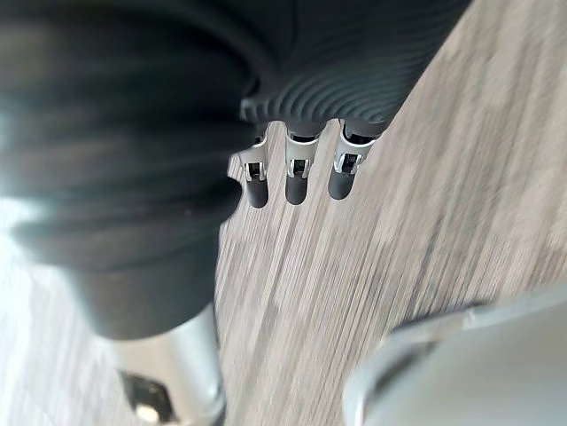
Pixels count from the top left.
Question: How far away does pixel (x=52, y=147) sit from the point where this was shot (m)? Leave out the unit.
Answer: 0.045

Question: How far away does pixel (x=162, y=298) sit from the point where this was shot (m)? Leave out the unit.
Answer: 0.063

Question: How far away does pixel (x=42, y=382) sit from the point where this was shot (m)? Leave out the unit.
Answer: 1.167

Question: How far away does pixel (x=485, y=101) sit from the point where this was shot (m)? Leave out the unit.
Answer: 0.496

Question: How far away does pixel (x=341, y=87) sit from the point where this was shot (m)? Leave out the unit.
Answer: 0.086

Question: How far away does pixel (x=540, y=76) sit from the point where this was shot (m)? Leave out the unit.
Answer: 0.460

